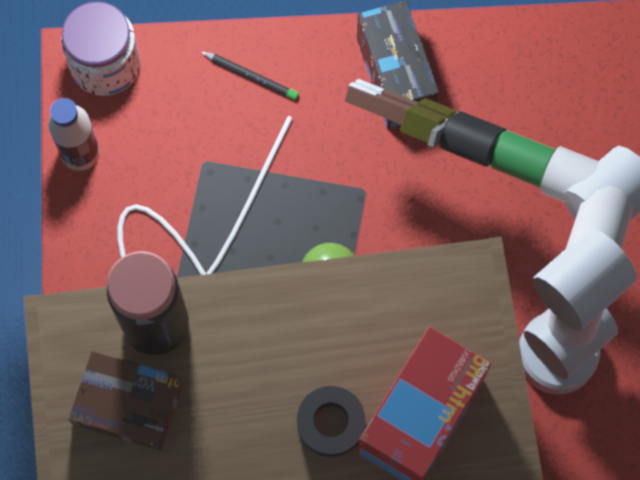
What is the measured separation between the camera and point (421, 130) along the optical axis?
174.4cm

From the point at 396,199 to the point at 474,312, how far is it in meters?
0.441

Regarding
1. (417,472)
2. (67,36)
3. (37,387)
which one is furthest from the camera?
(67,36)

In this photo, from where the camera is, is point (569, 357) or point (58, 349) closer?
point (58, 349)

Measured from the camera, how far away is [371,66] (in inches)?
75.53

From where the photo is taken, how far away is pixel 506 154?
5.634ft

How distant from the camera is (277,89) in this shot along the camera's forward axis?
1947 mm

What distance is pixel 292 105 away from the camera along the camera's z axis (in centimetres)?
195.1

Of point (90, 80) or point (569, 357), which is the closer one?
point (569, 357)

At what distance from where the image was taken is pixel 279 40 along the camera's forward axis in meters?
1.977

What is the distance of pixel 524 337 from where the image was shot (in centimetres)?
176.4

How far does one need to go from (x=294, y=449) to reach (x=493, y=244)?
10.63 inches

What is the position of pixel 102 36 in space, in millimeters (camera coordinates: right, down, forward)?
(-255, -238, 1874)

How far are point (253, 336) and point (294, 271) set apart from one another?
7.3 cm

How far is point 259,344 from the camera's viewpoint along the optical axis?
4.867 feet

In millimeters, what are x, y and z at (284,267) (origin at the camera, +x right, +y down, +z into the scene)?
(-33, 26, 1506)

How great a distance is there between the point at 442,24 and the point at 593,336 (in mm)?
482
